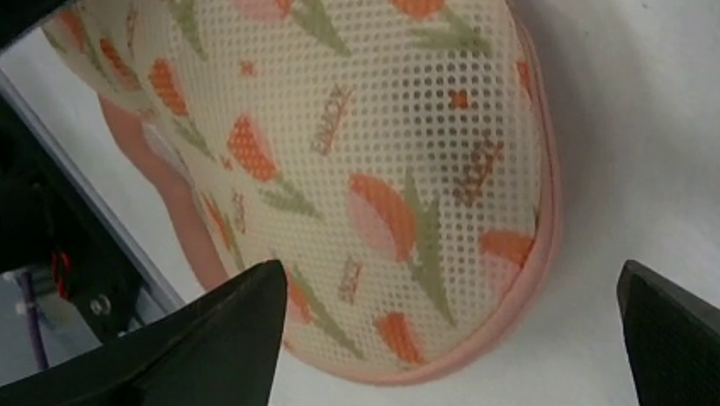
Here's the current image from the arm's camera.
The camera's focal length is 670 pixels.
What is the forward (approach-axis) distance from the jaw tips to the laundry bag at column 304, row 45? Looking down the gripper's axis, the fingertips are behind the laundry bag at column 304, row 45 by 8.0 cm.
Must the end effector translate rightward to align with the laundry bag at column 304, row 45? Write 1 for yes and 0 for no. 0
